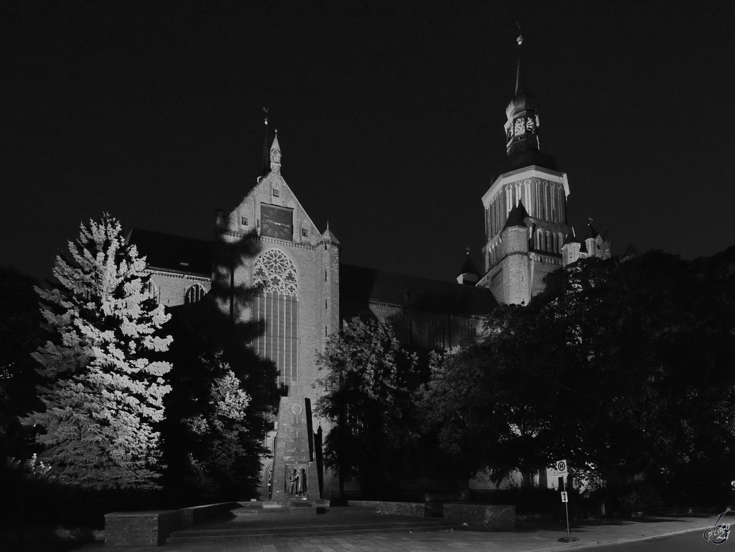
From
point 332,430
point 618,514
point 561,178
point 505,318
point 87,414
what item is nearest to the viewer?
point 87,414

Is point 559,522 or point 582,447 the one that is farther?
point 582,447

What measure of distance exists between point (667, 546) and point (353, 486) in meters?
29.8

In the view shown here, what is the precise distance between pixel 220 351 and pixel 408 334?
79.8 ft

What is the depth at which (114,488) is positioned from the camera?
77.2 ft

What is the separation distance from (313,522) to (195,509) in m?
3.87

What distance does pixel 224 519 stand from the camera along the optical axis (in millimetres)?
25969

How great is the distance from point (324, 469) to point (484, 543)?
1032 inches

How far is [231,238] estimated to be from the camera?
1868 inches

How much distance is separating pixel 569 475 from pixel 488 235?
47416 millimetres

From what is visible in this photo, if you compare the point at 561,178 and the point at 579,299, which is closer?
the point at 579,299

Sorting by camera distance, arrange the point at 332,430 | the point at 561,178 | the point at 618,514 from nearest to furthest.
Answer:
the point at 618,514
the point at 332,430
the point at 561,178

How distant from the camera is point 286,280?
49.4m

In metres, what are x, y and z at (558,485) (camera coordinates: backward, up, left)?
(-45.34, -12.81, -11.72)

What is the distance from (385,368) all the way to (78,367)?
71.3ft

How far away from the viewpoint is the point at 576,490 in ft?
114

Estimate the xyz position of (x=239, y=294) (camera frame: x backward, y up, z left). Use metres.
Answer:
(-46.81, -1.14, 8.11)

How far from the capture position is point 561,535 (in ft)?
66.6

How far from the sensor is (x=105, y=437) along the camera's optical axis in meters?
23.9

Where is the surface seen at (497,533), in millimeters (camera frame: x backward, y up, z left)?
(-20828, -7244, -3661)

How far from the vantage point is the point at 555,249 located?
234ft

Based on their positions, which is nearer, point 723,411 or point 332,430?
point 723,411

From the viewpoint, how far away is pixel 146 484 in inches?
955
